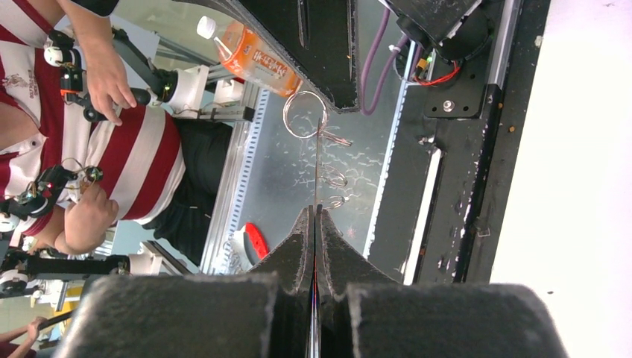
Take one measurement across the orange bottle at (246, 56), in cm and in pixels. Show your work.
Real size ≈ 18.5 cm
Endpoints: (207, 17), (286, 96)
Size in pixels = √((286 − 207)² + (96 − 17)²) = 112 px
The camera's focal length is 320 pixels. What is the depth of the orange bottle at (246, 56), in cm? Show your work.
Distance from the camera = focal length × real size / size in pixels = 320 × 18.5 / 112 = 52.9 cm
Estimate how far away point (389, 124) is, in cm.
46.2
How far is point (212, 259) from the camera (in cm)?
73.6
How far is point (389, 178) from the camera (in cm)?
44.4
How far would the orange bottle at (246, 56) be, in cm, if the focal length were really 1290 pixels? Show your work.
Distance from the camera = focal length × real size / size in pixels = 1290 × 18.5 / 112 = 213.1 cm
